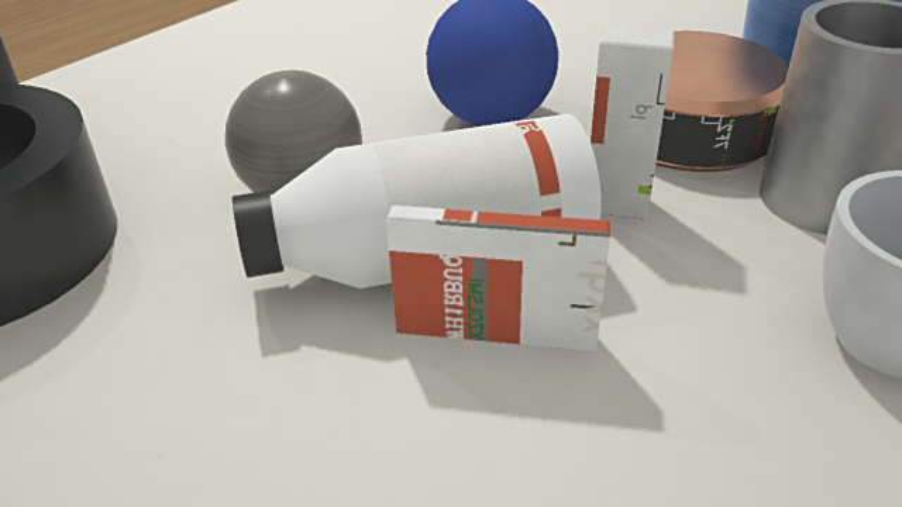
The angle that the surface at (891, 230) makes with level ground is 81°.
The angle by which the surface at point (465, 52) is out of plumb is 27°.
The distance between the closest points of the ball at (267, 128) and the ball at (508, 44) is 1.9 inches.
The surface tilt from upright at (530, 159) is 58°.
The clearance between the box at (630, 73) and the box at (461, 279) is 2.9 inches.
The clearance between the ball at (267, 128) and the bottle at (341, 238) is 0.4 inches.
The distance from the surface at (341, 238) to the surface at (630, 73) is 4.8 inches.
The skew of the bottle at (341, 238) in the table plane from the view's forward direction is 77°.
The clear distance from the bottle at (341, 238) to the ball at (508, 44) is 1.8 inches.
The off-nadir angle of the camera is 52°.
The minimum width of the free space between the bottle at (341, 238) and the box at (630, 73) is 0.4 inches.
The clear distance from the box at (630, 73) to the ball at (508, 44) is 1.9 inches.
